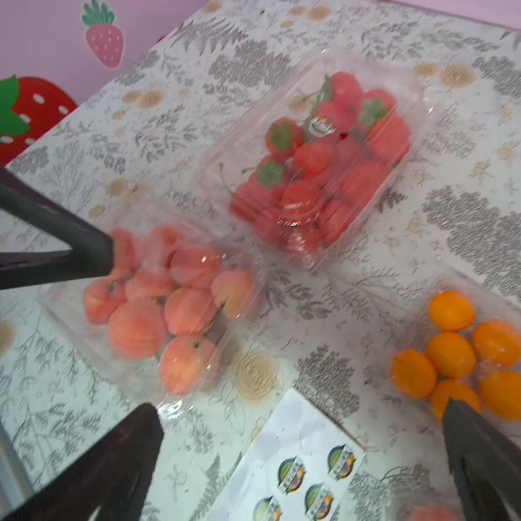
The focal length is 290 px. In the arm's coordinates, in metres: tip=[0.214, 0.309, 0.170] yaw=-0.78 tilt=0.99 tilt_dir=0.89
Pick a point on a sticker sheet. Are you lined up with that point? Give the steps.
Sticker sheet: pixel (301, 462)
Spot straight below the gripper: (330, 430)
Error right in the picture ≈ -0.024 m
Error up in the picture ≈ -0.020 m
Picture right, in the arm's axes = (cos(yaw), sin(yaw)) = (cos(-0.78), sin(-0.78)) = (0.711, -0.703)
Picture up, in the arm's axes = (-sin(yaw), cos(yaw)) = (0.703, 0.711)
Move = error right × picture right + error up × picture up = -0.024 × (0.711, -0.703) + (-0.020) × (0.703, 0.711) = (-0.031, 0.003) m
New position = tip + move = (0.214, 0.309) + (-0.031, 0.003) = (0.183, 0.312) m
Distance to move = √((-0.031)² + 0.003²) = 0.031 m
Lined up (within 0.02 m)? 0.031 ≥ 0.02, so no
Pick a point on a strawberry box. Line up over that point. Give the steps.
Strawberry box: pixel (298, 172)
Spot straight below the gripper: (330, 430)
Error right in the picture ≈ -0.019 m
Error up in the picture ≈ 0.194 m
Picture right, in the arm's axes = (cos(yaw), sin(yaw)) = (cos(-0.78), sin(-0.78)) = (0.711, -0.703)
Picture up, in the arm's axes = (-sin(yaw), cos(yaw)) = (0.703, 0.711)
Move = error right × picture right + error up × picture up = -0.019 × (0.711, -0.703) + 0.194 × (0.703, 0.711) = (0.123, 0.151) m
New position = tip + move = (0.214, 0.309) + (0.123, 0.151) = (0.337, 0.460) m
Distance to move = √(0.123² + 0.151²) = 0.195 m
Lined up before the move (within 0.02 m)? 0.195 ≥ 0.02, so no
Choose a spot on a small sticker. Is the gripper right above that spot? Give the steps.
Small sticker: pixel (341, 456)
Spot straight below the gripper: (330, 430)
Error right in the picture ≈ 0.008 m
Error up in the picture ≈ -0.016 m
Picture right, in the arm's axes = (cos(yaw), sin(yaw)) = (cos(-0.78), sin(-0.78)) = (0.711, -0.703)
Picture up, in the arm's axes = (-sin(yaw), cos(yaw)) = (0.703, 0.711)
Move = error right × picture right + error up × picture up = 0.008 × (0.711, -0.703) + (-0.016) × (0.703, 0.711) = (-0.006, -0.017) m
New position = tip + move = (0.214, 0.309) + (-0.006, -0.017) = (0.208, 0.292) m
Distance to move = √((-0.006)² + (-0.017)²) = 0.018 m
Lined up (within 0.02 m)? 0.018 < 0.02, so yes
